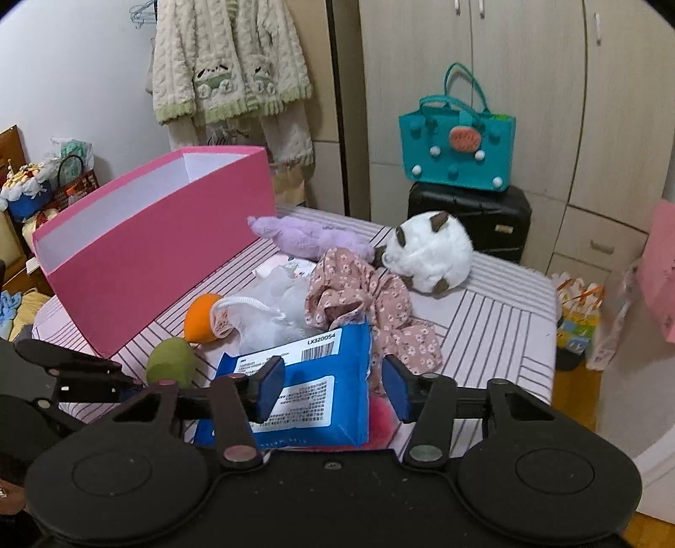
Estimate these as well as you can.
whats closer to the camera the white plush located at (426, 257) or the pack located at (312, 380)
The pack
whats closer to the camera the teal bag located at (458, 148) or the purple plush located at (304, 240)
The purple plush
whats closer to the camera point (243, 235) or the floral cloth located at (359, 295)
The floral cloth located at (359, 295)
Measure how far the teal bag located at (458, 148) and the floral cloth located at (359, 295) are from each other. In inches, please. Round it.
26in
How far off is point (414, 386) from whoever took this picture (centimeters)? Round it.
10cm
